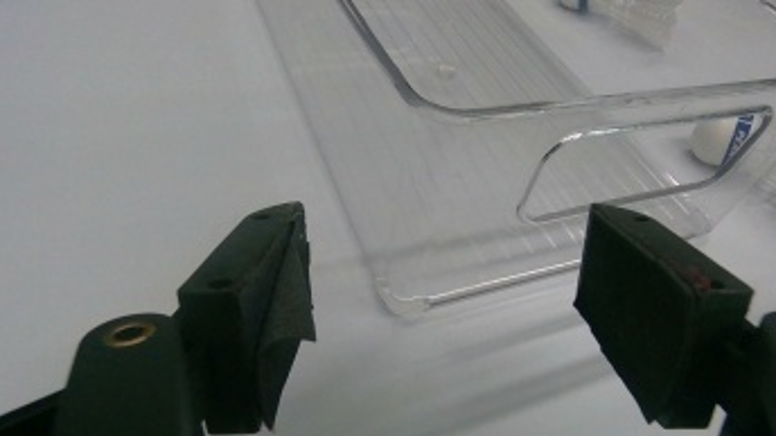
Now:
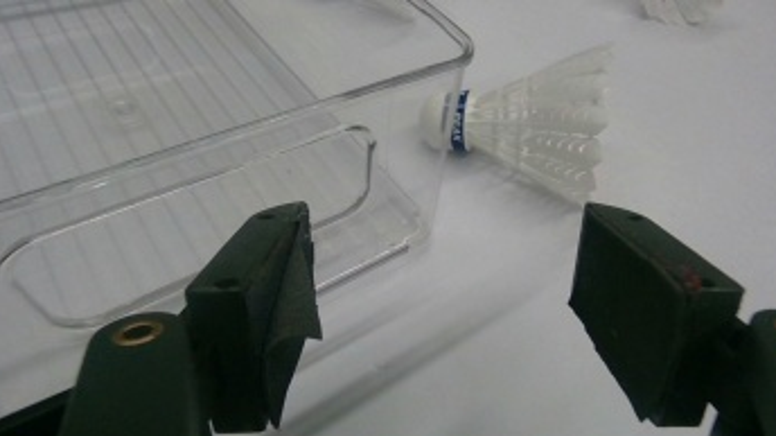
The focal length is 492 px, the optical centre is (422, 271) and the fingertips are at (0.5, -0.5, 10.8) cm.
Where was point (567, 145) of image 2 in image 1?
out of view
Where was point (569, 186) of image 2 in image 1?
out of view
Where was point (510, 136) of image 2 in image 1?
out of view
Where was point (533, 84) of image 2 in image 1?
out of view
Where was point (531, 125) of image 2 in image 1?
out of view
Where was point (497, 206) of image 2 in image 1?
[761, 220]
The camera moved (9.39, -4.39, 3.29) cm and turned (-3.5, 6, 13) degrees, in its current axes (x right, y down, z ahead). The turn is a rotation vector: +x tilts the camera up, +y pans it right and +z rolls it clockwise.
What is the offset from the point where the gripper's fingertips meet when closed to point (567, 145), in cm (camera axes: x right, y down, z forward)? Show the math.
Same point in image 1: out of view, so can't triangulate
Depth by eye ≈ 18.4 cm
Right of the camera = (x - centre x) * depth / focal length = (567 - 422) * 18.4 / 492 = 5.4 cm
Down from the camera = (y - centre y) * depth / focal length = (145 - 271) * 18.4 / 492 = -4.7 cm
Offset = (right, down, depth) - fingertips = (5.4, -4.7, 18.4) - (0.5, -0.5, 10.8) = (4.9, -4.2, 7.6) cm
If I closed now, would that point be between the fingertips? no
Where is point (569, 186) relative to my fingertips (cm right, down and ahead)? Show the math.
Same point in image 1: out of view, so can't triangulate
Depth by eye ≈ 19.8 cm
Right of the camera = (x - centre x) * depth / focal length = (569 - 422) * 19.8 / 492 = 5.9 cm
Down from the camera = (y - centre y) * depth / focal length = (186 - 271) * 19.8 / 492 = -3.4 cm
Offset = (right, down, depth) - fingertips = (5.9, -3.4, 19.8) - (0.5, -0.5, 10.8) = (5.4, -2.9, 9.0) cm
If I closed now, would that point be between the fingertips? no
